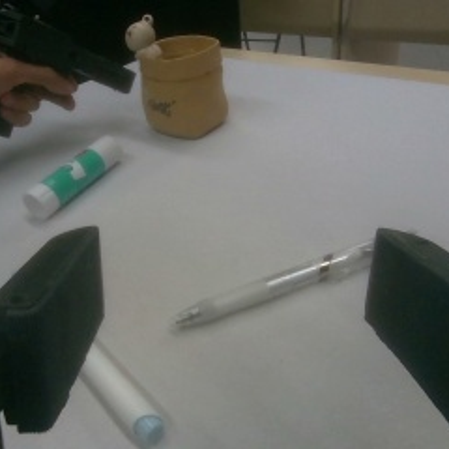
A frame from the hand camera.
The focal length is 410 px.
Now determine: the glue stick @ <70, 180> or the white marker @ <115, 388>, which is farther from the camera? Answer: The glue stick is more distant.
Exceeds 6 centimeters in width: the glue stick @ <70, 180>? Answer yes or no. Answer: no
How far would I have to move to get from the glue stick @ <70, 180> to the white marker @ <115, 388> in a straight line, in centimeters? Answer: Roughly 19.1 centimeters in a straight line.
